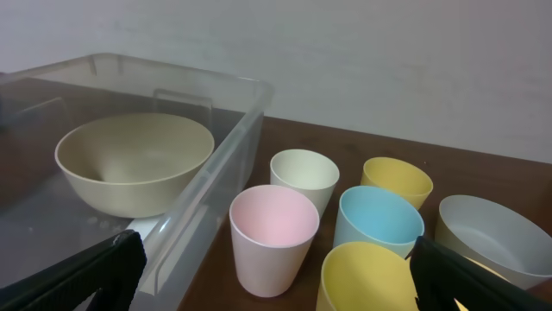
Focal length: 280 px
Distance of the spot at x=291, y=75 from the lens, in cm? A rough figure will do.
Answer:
58 cm
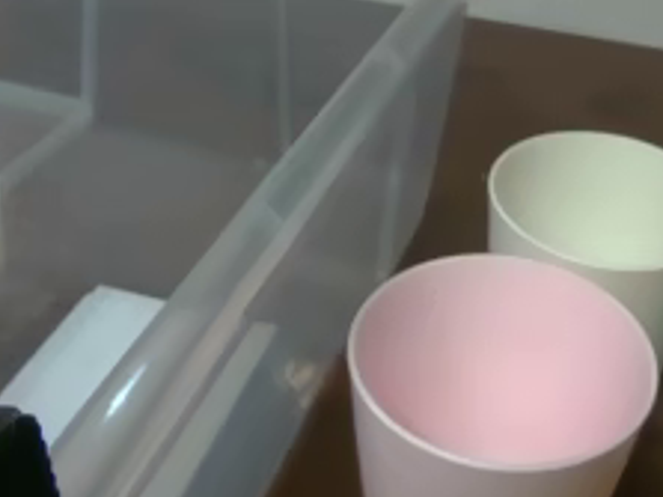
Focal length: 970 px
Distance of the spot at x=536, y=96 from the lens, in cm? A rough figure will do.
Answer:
53 cm
